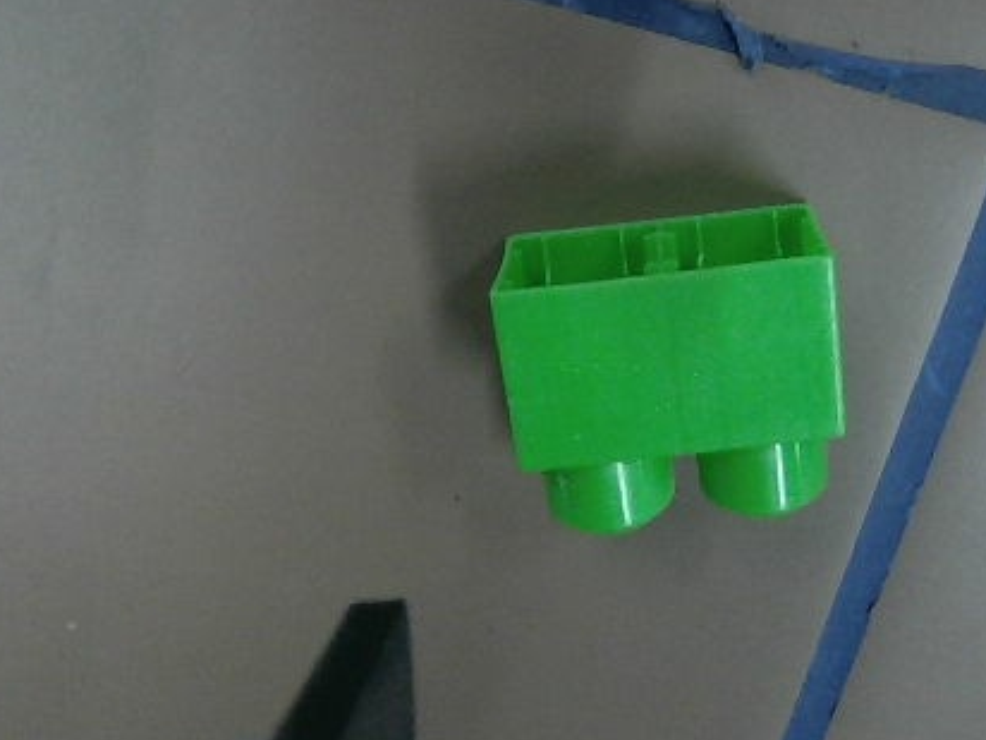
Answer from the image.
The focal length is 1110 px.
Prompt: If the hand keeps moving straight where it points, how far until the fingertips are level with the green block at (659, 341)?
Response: 4.4cm.

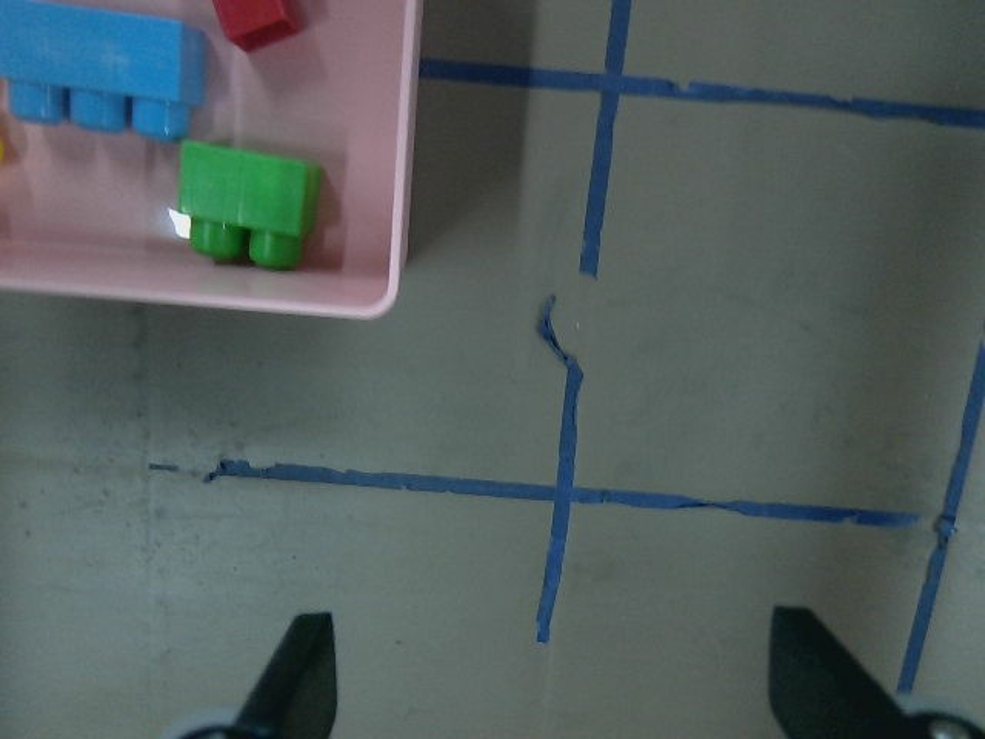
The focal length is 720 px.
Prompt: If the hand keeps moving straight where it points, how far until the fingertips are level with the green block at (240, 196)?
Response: 21.8cm.

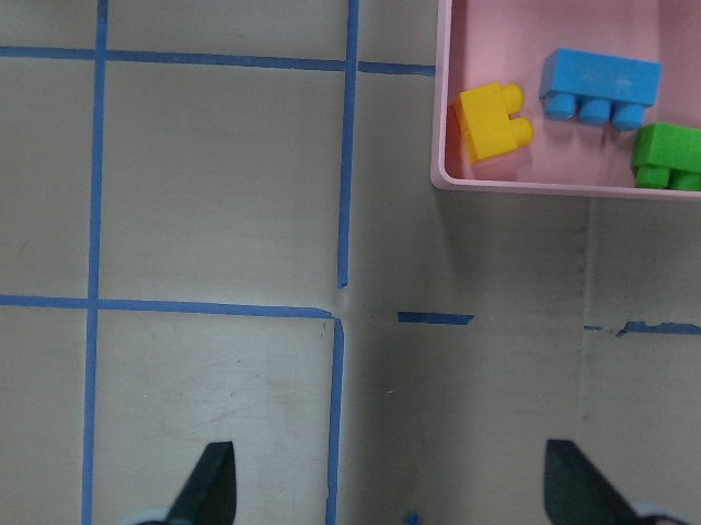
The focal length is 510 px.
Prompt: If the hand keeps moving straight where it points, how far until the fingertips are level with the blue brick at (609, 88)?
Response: 31.5cm.

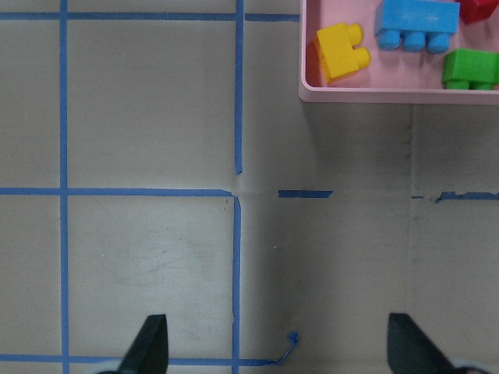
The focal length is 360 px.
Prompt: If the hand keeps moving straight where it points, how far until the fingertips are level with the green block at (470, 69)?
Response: 31.8cm.

